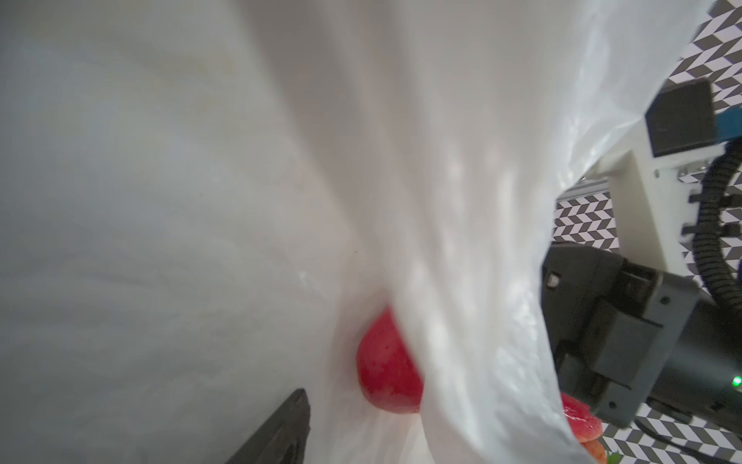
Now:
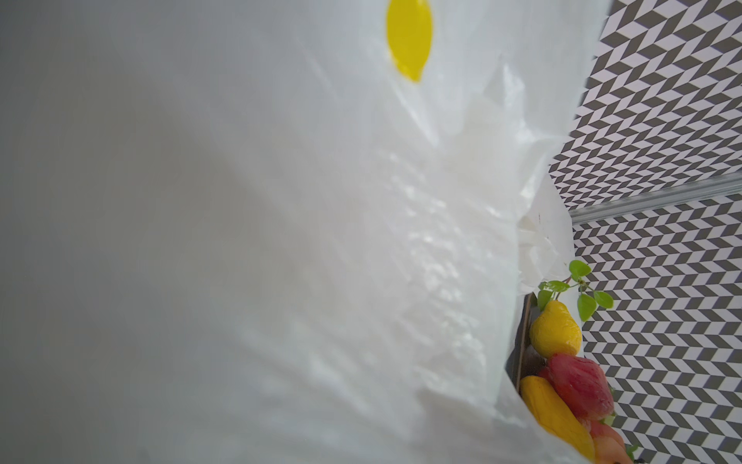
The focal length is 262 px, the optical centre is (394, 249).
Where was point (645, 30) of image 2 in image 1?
out of view
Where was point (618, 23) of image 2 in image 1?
out of view
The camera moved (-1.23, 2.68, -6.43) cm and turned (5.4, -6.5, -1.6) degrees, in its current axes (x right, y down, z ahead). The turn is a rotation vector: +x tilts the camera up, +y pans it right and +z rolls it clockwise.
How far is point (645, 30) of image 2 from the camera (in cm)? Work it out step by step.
In image 1: out of view, so can't triangulate
Depth by eye ≈ 37.0 cm
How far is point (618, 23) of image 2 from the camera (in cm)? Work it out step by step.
In image 1: out of view, so can't triangulate
Depth by eye ≈ 36.6 cm
